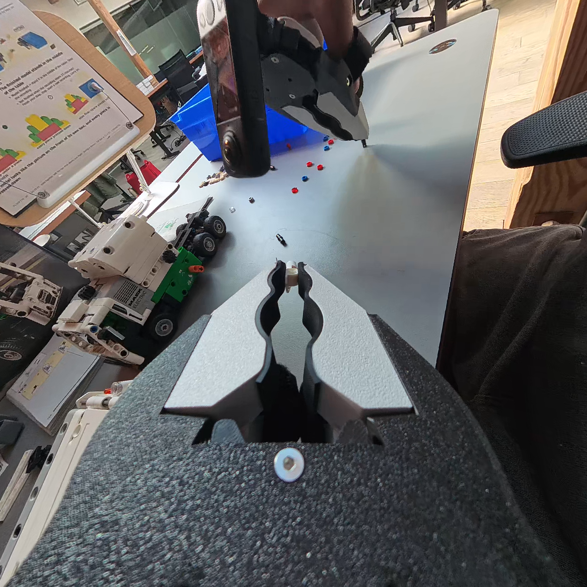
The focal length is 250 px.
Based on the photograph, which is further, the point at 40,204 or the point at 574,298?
the point at 40,204

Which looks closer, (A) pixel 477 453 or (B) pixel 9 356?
(A) pixel 477 453

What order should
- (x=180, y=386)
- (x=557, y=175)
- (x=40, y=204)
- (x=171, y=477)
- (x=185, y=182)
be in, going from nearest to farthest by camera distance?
(x=171, y=477)
(x=180, y=386)
(x=40, y=204)
(x=185, y=182)
(x=557, y=175)

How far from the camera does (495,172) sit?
43.79 inches

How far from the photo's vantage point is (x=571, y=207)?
0.67m

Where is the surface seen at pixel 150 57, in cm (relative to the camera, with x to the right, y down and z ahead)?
(-284.1, -471.0, 490.5)

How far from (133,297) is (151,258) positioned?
0.137ft

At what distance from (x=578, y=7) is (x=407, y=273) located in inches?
26.21

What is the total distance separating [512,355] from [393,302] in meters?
0.13

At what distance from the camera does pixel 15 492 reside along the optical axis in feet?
0.75

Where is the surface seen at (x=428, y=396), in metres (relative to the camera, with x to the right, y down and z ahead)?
(0.037, 0.028, 0.067)

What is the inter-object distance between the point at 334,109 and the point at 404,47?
364 millimetres

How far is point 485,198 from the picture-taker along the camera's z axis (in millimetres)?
1055

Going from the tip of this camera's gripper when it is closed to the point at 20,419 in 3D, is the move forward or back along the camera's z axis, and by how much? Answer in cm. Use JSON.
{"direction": "forward", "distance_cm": 15.1}

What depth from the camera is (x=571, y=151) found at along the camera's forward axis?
0.779 feet

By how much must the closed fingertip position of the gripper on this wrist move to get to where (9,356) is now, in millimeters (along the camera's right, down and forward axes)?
(-413, 106, 206)

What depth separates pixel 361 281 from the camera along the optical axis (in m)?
0.20

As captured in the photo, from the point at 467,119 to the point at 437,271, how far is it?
0.640 feet

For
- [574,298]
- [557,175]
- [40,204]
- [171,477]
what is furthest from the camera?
[557,175]

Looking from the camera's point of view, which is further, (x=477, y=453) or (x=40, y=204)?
(x=40, y=204)

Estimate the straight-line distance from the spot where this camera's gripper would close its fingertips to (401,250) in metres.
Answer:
0.10

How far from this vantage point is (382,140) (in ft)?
0.98

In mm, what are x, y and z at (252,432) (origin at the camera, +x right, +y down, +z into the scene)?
(-28, 94, 167)

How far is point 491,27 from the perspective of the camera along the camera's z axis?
13.26 inches

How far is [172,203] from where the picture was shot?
51.4cm

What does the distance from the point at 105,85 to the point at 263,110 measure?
19.05 inches

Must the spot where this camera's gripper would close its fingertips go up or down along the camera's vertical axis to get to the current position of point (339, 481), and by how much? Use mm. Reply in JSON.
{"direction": "down", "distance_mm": 51}
